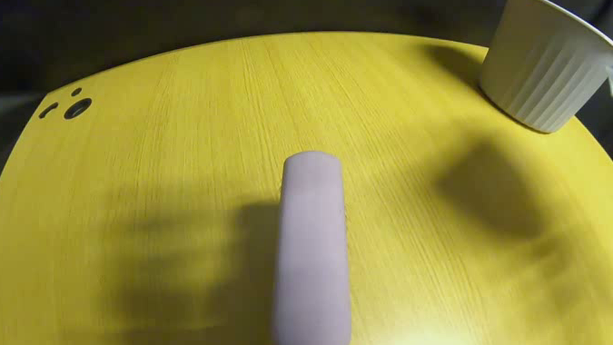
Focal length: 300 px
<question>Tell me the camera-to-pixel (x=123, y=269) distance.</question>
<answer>0.154 m</answer>
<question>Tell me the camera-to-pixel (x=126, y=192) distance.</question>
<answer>0.192 m</answer>
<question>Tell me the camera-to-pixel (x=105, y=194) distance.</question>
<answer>0.191 m</answer>
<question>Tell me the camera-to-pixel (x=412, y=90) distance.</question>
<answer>0.285 m</answer>
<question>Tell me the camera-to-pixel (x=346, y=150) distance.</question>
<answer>0.222 m</answer>
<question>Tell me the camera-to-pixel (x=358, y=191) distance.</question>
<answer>0.198 m</answer>
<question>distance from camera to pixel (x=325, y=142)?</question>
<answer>0.226 m</answer>
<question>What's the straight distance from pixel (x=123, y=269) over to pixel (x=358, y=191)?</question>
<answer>0.172 m</answer>
